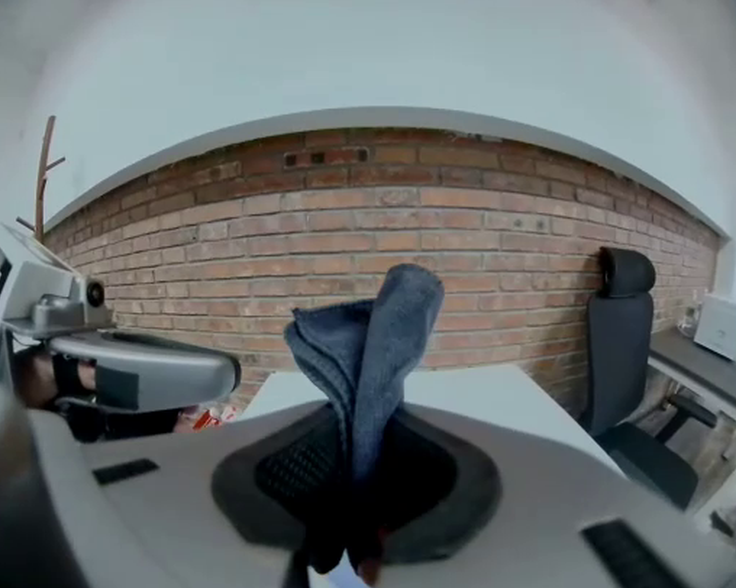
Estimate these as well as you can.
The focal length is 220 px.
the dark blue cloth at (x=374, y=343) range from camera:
3.7 inches
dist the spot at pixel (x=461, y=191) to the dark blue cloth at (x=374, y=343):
23.2 inches
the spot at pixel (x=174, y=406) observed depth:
3.2 inches
